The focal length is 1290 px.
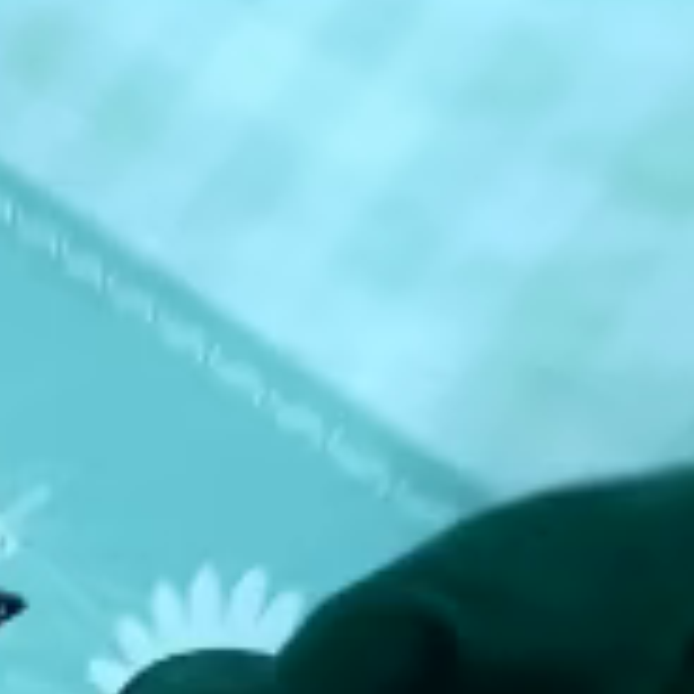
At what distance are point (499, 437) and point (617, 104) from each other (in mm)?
132

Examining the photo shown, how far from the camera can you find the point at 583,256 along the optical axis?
47.9 centimetres

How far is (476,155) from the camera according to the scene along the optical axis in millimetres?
517

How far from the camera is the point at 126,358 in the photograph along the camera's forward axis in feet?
1.838

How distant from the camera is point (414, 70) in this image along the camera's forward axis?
547 millimetres

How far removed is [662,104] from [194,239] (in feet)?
0.656

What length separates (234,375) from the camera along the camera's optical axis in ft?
1.743

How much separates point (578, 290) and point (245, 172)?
16.7cm

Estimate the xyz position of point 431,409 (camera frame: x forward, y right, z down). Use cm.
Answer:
(48.4, 3.1, 2.3)

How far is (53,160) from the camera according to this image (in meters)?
0.626

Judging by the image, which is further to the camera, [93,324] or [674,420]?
[93,324]

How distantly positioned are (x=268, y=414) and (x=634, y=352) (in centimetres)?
14.6

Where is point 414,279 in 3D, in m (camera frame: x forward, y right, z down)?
(0.509, 0.026, -0.026)

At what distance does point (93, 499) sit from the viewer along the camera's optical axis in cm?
54.1

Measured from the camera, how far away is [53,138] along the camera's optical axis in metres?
0.632

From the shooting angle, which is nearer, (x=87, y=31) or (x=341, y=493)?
(x=341, y=493)

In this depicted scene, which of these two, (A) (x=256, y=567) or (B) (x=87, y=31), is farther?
(B) (x=87, y=31)

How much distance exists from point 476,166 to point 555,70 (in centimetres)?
4.6

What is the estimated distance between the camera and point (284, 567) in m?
0.485

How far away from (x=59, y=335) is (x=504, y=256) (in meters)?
0.210

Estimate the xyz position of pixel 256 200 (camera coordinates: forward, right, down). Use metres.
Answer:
(0.560, -0.038, -0.062)
